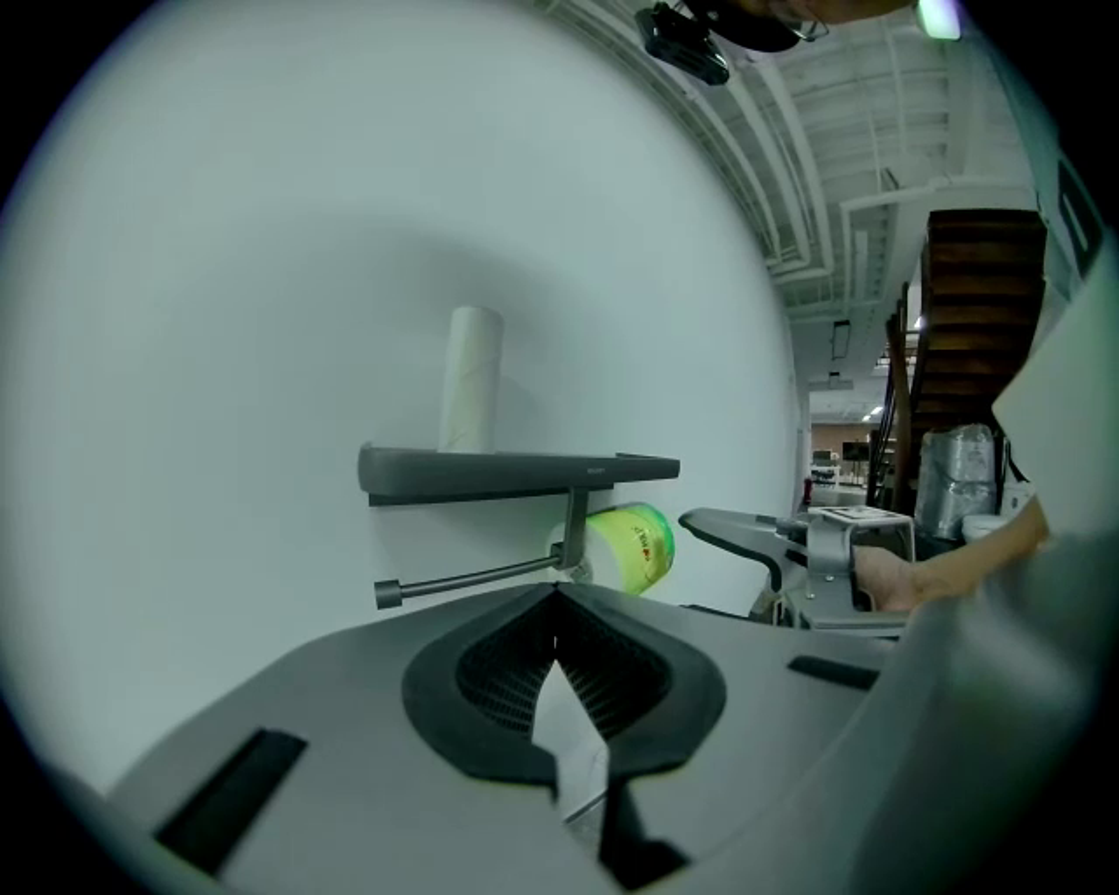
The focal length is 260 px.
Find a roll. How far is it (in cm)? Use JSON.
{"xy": [472, 374], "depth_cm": 16.4}
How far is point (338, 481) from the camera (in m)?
0.160
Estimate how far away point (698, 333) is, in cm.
50.7
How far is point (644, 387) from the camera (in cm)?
38.0
